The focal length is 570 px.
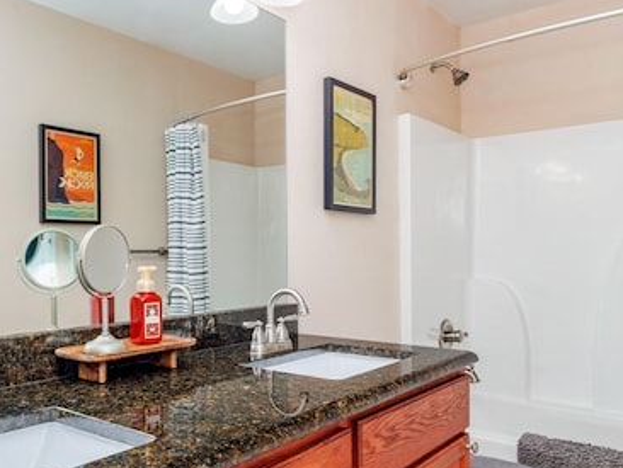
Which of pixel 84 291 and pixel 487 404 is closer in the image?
pixel 84 291

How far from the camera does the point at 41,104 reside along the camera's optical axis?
3.94 ft

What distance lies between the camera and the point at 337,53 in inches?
83.9

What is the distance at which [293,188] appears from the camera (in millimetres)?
1918

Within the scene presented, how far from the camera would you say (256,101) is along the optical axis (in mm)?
1792

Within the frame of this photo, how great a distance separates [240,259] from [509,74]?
2015 mm

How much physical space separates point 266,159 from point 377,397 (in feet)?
3.14

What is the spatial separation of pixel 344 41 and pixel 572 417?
6.55ft

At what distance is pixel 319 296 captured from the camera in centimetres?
201

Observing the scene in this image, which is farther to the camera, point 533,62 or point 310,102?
point 533,62

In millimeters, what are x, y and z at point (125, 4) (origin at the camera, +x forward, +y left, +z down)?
(1409, 466, -570)

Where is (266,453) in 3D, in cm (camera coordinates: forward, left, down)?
(84, 7, 33)

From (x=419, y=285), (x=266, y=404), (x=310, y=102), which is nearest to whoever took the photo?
(x=266, y=404)

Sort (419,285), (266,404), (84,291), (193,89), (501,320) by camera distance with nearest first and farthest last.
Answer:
(266,404), (84,291), (193,89), (419,285), (501,320)

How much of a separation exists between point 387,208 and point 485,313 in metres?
1.03

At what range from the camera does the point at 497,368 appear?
2.98 m

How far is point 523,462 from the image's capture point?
7.43 ft

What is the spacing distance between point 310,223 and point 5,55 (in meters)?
1.09

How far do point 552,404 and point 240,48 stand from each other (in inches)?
87.7

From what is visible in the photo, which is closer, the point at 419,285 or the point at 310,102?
the point at 310,102

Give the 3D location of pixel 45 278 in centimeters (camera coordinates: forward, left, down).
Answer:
(119, 58, 10)

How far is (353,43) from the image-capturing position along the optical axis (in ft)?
7.31

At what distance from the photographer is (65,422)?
92cm
